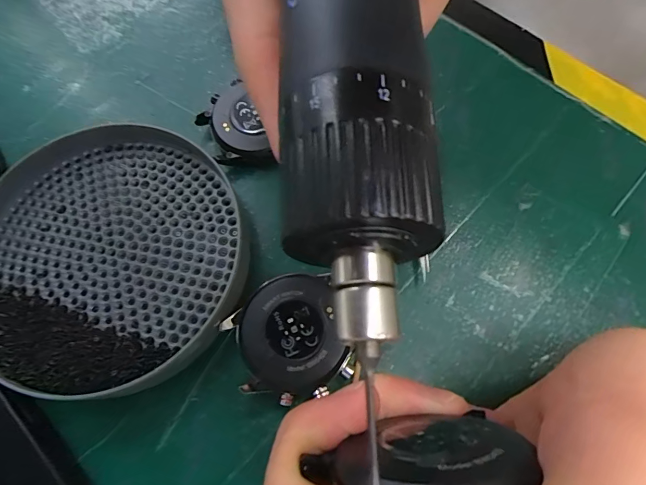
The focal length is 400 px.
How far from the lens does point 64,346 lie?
0.152 metres

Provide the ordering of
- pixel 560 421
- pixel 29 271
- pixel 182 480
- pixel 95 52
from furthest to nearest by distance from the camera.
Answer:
pixel 95 52, pixel 29 271, pixel 182 480, pixel 560 421

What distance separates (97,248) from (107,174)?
3.6cm

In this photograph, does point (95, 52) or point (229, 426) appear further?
point (95, 52)

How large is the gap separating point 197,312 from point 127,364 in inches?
1.22

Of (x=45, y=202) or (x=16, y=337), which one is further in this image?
(x=45, y=202)

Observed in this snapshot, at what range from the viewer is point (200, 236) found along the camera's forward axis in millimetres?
170

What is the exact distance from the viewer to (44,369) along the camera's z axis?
146 millimetres

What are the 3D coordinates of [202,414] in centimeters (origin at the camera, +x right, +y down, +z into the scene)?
(-4.6, 6.6, 15.3)

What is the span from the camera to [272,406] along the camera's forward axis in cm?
15.3

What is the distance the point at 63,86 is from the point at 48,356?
14.3 cm

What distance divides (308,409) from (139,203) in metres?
0.124

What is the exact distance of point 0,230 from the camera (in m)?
0.174

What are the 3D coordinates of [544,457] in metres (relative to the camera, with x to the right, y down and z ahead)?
(0.041, 0.040, 0.075)

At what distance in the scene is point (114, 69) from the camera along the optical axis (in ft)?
0.698

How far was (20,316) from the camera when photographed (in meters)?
0.157

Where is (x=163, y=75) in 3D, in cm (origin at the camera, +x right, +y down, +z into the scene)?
(-8.5, -8.9, 21.3)

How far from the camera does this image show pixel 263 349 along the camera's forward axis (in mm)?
151

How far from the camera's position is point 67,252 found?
169mm

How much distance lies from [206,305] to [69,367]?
0.054 metres

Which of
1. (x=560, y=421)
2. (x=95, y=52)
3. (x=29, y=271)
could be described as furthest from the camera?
(x=95, y=52)

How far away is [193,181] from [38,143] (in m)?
0.090

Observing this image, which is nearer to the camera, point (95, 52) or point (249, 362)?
point (249, 362)
